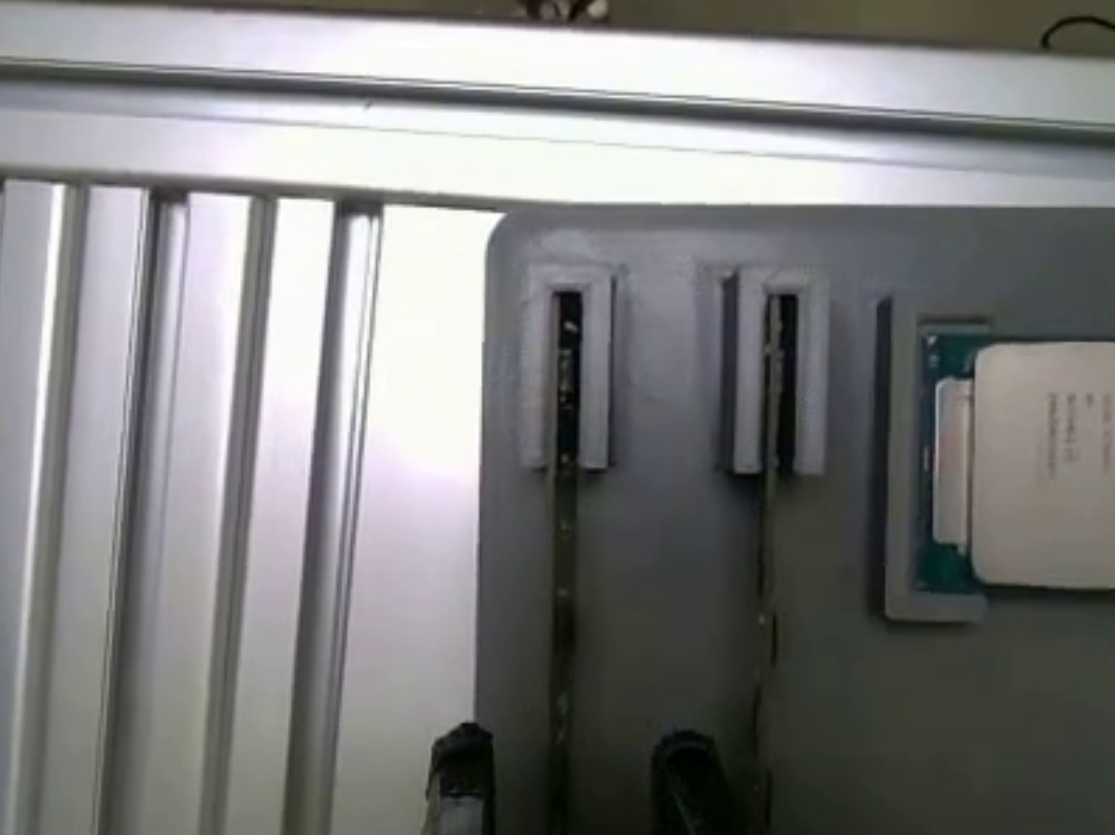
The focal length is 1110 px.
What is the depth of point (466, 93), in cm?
21.9
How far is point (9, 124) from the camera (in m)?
0.227
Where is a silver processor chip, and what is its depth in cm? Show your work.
Location: (1088, 460)
Edge pixels: (1084, 343), (1084, 587)
Apparent size = 587 - 343 = 244 px
Physical size ≈ 4.2 cm
Depth = focal length · physical size / apparent size = 1110 · 4.2 / 244 = 19.1 cm
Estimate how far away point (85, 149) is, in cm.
22.6
